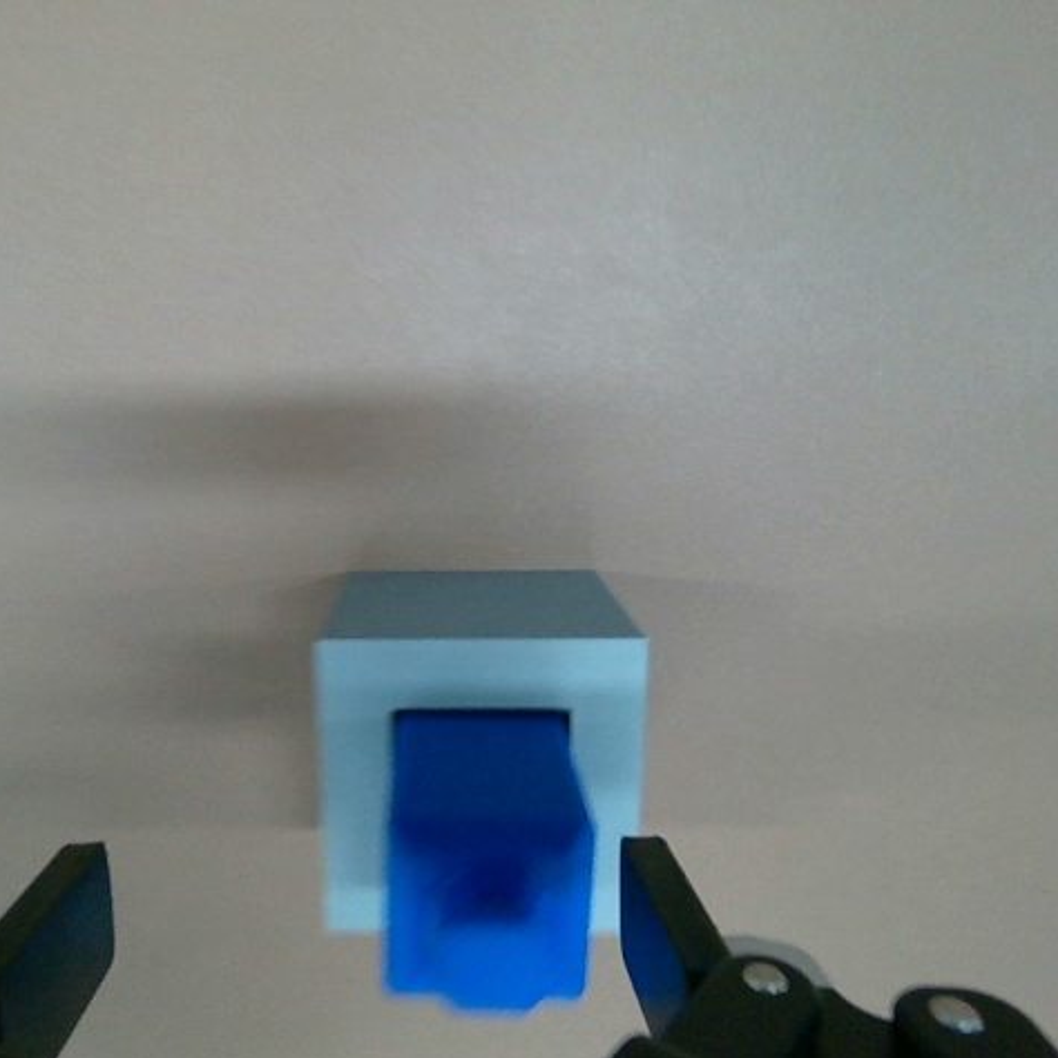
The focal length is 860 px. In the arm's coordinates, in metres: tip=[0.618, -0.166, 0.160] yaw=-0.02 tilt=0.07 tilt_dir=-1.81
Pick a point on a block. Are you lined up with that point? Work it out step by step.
Block: at (489, 824)
Where the gripper would land: (397, 669)
Offset right in the picture ≈ 0.022 m
Offset up in the picture ≈ -0.017 m
Picture right, in the arm's axes = (cos(yaw), sin(yaw)) = (cos(-0.02), sin(-0.02)) = (1.000, -0.020)
Picture up, in the arm's axes = (-sin(yaw), cos(yaw)) = (0.020, 1.000)
Move = offset right * picture right + offset up * picture up = 0.022 * (1.000, -0.020) + (-0.017) * (0.020, 1.000) = (0.022, -0.017) m
Target = tip + move = (0.618, -0.166) + (0.022, -0.017) = (0.640, -0.183) m
Length of the move = sqrt(0.022^2 + (-0.017)^2) = 0.028 m
Lined up (within 0.02 m)? 0.028 >= 0.02, so no
